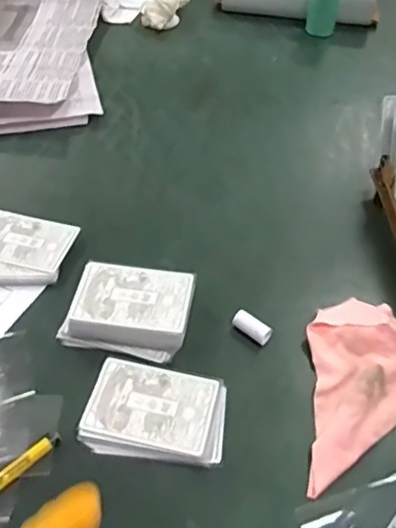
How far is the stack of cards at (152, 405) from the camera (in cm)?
38.8
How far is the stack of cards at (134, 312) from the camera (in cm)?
43.5
